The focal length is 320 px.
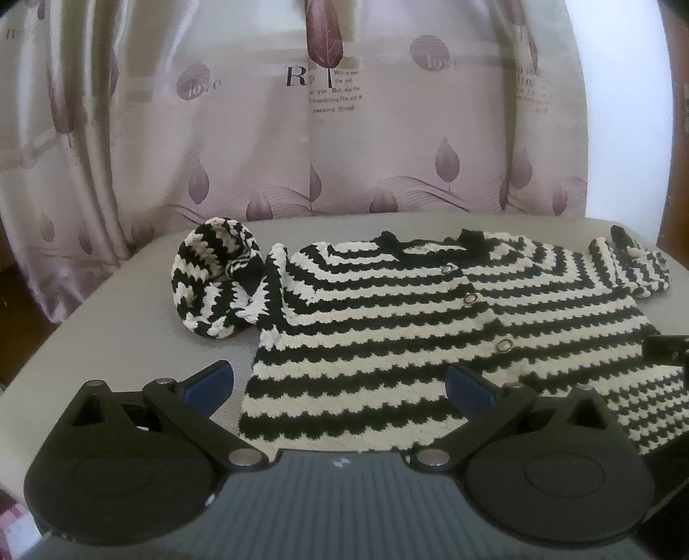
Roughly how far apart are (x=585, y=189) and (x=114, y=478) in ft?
2.89

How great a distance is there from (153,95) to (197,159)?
17.1 cm

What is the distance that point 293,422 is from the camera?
0.710 ft

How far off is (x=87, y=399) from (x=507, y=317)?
34.1 centimetres

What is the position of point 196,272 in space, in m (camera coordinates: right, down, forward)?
(-0.176, -0.021, 0.363)

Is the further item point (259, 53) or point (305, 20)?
point (259, 53)

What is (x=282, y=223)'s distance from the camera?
1.990ft

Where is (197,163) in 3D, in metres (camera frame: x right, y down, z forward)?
(-0.293, -0.257, 0.576)

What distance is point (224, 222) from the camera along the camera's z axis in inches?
14.62

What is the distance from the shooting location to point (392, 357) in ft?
0.89

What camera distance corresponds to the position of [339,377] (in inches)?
10.03

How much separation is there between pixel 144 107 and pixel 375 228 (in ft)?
1.68

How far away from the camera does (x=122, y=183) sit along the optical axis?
52.0 centimetres

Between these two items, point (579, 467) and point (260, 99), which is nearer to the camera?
point (579, 467)

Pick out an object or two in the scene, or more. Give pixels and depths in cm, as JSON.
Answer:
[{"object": "grey table", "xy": [128, 328], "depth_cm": 33.4}, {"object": "pink curtain", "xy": [345, 129], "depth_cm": 53.0}, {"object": "small black-and-cream striped knitted cardigan", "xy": [413, 318], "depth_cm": 31.8}]

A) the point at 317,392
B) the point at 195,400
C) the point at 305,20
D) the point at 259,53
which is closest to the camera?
the point at 195,400

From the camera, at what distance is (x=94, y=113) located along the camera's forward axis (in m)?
0.42

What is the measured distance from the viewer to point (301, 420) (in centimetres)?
21.8
